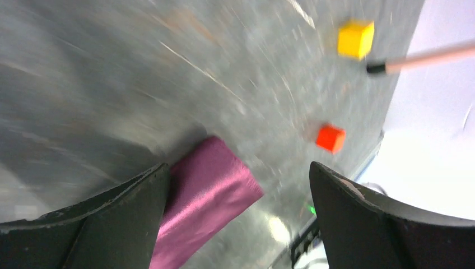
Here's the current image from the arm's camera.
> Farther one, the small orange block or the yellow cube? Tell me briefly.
The small orange block is farther.
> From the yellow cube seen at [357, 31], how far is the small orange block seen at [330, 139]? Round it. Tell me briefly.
I'd say 5 inches.
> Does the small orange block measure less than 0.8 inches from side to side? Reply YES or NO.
NO
